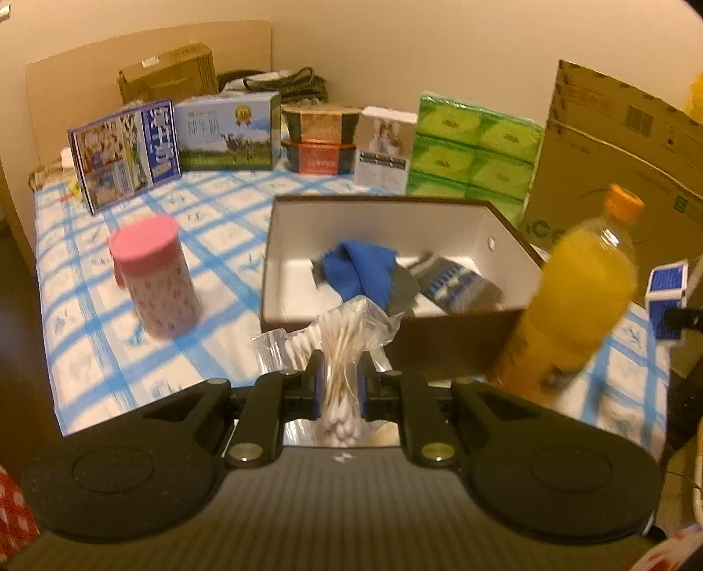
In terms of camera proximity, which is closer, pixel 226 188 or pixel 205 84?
pixel 226 188

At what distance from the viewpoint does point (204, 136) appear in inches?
30.01

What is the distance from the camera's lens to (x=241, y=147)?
0.79 m

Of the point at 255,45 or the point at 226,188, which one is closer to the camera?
the point at 226,188

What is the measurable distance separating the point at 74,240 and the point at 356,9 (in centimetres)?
141.3

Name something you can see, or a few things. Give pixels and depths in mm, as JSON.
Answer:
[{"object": "pink-lidded canister", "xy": [154, 276], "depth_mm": 322}]

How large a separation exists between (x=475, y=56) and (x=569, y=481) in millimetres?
1295

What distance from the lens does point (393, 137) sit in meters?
0.67

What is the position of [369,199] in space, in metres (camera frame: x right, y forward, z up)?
(0.040, 0.468, 0.115)

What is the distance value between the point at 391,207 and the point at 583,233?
0.31 metres

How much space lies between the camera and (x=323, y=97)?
1406 millimetres

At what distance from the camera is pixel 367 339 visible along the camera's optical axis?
0.16 metres

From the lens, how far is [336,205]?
0.47 meters

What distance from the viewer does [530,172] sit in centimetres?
56.9

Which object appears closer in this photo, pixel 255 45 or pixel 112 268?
pixel 112 268

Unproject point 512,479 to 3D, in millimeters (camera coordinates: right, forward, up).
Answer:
(32, 46, -38)

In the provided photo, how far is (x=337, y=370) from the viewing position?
0.486ft

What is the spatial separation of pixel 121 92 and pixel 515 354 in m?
1.61
